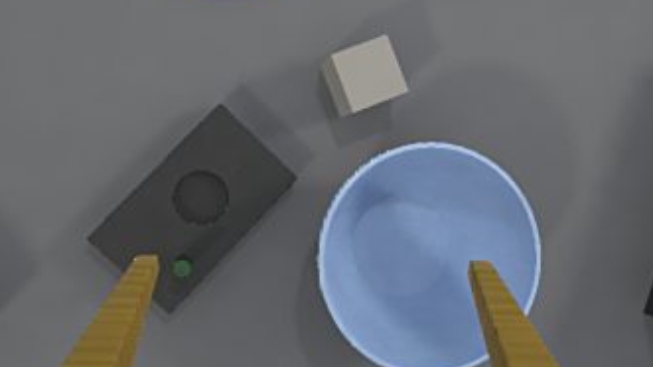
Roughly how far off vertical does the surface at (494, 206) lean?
23°
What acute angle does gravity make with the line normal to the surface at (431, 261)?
0°
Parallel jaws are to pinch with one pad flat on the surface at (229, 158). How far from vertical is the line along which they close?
0°
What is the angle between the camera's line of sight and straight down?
11°
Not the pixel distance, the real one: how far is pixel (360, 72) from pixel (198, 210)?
0.10m
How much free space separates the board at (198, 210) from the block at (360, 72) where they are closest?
0.04m
